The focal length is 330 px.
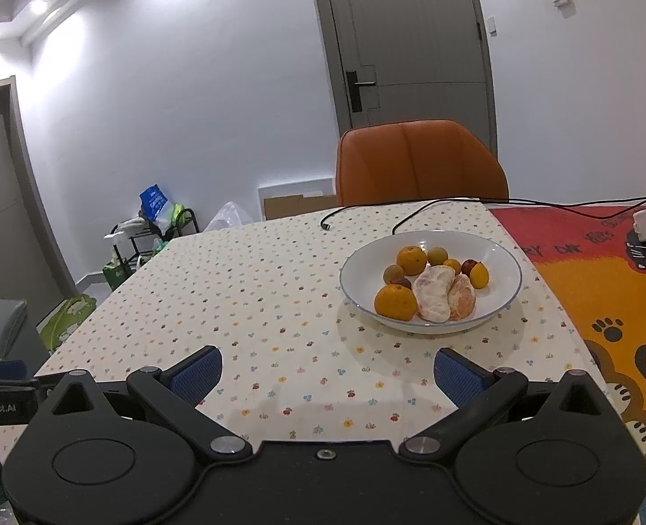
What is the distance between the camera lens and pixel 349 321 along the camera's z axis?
36.5 cm

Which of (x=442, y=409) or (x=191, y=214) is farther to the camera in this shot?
(x=191, y=214)

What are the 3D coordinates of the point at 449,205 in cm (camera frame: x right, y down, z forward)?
(25.2, -11.5, 62.8)

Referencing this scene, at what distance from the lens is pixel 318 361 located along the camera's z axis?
314 mm

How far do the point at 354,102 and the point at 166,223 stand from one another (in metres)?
1.32

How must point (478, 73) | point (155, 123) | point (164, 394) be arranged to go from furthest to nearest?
point (155, 123) → point (478, 73) → point (164, 394)

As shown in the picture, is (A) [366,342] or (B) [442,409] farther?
(A) [366,342]

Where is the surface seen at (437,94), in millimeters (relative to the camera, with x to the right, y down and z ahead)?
(620, -922, 1572)

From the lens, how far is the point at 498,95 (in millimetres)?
1457

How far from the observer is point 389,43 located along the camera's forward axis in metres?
1.48

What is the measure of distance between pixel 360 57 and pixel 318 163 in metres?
0.66

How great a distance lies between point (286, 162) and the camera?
6.093 feet

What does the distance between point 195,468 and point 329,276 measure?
0.41 m

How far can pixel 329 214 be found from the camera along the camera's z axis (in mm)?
678

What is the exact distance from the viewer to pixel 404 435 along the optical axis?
0.738 feet

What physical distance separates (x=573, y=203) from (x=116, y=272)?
8.739ft

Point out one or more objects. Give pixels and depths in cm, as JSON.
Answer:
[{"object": "peeled pale citrus", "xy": [435, 292], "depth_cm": 34.3}, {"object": "red-and-orange cartoon mat", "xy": [606, 296], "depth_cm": 30.2}, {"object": "whole orange", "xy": [395, 303], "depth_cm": 32.1}, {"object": "bench", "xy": [250, 296], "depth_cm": 45.4}, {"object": "white bowl", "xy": [501, 260], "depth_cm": 36.1}]

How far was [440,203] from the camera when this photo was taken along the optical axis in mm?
636
